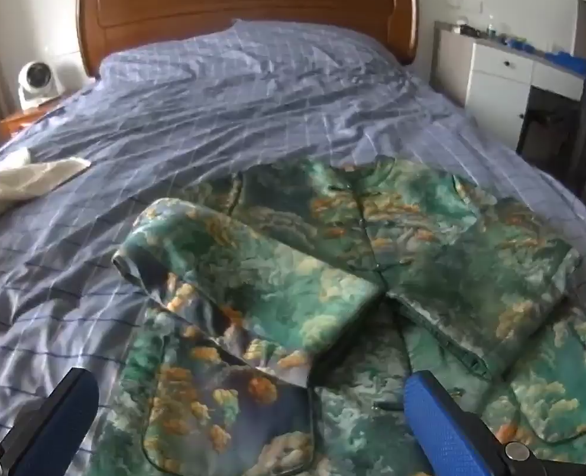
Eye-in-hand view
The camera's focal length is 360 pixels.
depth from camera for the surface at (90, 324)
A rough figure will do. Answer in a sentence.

The depth of the surface at (90, 324) is 33 cm.

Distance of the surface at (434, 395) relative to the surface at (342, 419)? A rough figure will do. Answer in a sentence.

The direct distance between the surface at (342, 419) and the surface at (434, 395) works out to 18 cm.

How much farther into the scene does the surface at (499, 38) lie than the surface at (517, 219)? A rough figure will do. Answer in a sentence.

The camera's distance to the surface at (499, 38) is greater than its distance to the surface at (517, 219) by 126 cm.

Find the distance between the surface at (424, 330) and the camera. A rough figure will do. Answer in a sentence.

In camera coordinates, the surface at (424, 330) has a depth of 32 cm.

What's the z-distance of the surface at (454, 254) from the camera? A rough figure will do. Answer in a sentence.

The distance between the lens and the surface at (454, 254) is 42 cm.

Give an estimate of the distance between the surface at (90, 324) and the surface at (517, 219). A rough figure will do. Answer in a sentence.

The surface at (90, 324) and the surface at (517, 219) are 56 cm apart.

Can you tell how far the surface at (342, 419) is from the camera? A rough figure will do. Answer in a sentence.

The surface at (342, 419) lies at roughly 25 cm from the camera.

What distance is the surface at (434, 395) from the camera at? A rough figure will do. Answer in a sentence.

The range from the camera to the surface at (434, 395) is 9 cm.

